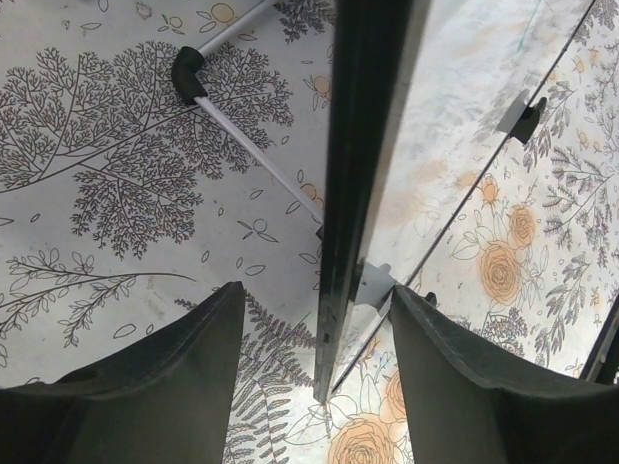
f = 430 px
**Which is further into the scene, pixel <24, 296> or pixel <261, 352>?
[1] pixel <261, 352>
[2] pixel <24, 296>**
1

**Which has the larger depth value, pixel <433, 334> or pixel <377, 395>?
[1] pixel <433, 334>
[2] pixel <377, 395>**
2

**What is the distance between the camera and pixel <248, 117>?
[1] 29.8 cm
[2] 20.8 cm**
2

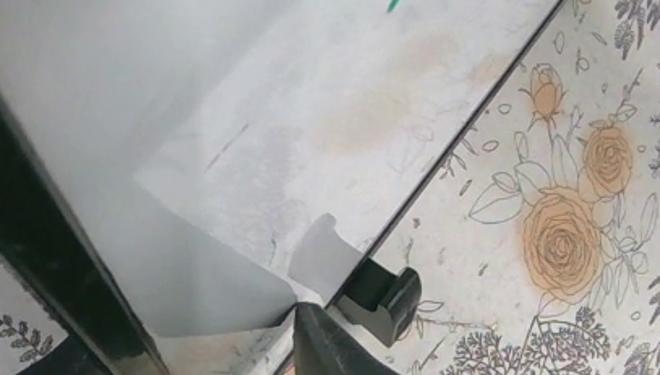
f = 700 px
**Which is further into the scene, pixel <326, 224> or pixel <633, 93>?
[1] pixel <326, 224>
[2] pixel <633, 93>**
2

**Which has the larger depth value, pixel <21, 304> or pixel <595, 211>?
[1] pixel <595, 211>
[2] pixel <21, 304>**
1

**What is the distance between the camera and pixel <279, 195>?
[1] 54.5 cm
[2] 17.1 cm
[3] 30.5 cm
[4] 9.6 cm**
4

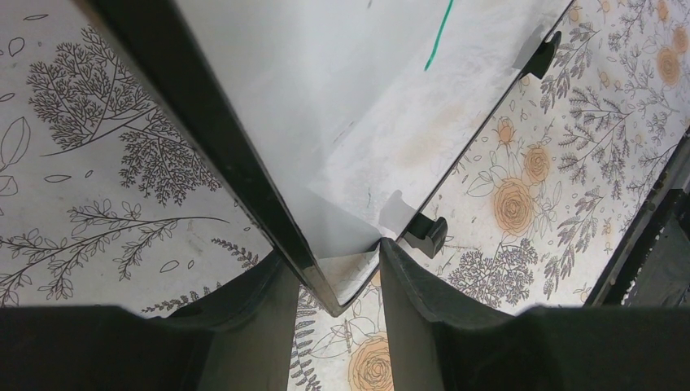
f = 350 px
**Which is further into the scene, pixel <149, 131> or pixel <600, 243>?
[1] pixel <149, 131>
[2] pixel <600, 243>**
2

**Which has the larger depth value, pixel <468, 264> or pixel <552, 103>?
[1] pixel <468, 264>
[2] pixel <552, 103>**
2

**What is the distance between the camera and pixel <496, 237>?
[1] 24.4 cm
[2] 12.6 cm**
1

